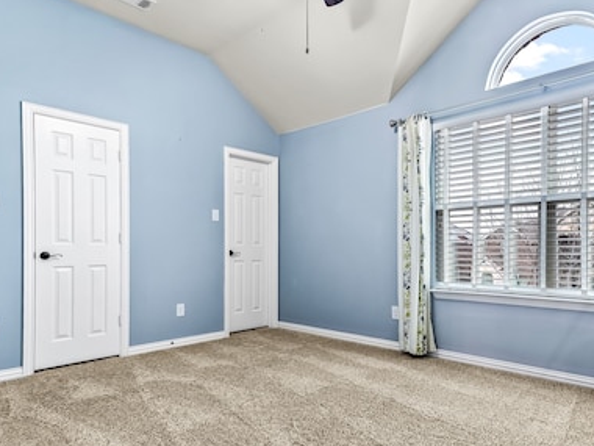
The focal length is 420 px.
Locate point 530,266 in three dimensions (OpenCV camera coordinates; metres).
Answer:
(1.84, 0.35, 3.11)

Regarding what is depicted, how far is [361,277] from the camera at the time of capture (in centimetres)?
431

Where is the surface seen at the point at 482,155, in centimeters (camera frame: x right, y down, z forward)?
(158, -56, 346)

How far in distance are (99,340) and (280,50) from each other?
3146 mm

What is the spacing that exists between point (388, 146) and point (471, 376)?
7.37 feet

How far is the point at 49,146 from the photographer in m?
3.69

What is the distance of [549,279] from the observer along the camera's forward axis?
3.01 metres

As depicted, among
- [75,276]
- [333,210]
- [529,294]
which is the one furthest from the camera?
[333,210]

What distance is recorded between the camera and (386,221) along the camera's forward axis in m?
4.11

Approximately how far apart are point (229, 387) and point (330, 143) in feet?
9.19

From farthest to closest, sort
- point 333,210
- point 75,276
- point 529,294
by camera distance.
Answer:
point 333,210, point 75,276, point 529,294

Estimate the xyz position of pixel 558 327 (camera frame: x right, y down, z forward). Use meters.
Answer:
(1.94, 0.78, 2.88)

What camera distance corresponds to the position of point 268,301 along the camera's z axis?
17.0ft

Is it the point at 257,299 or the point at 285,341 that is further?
the point at 257,299

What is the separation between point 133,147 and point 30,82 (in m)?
0.87

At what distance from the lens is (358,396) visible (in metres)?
2.70

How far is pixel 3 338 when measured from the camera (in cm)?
338

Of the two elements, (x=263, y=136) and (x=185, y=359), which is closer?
(x=185, y=359)

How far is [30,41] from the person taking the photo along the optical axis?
11.9 ft

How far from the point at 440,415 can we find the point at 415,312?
134cm

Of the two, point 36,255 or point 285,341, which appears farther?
point 285,341

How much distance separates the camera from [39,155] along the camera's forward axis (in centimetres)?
363

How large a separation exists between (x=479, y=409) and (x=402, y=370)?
2.90ft
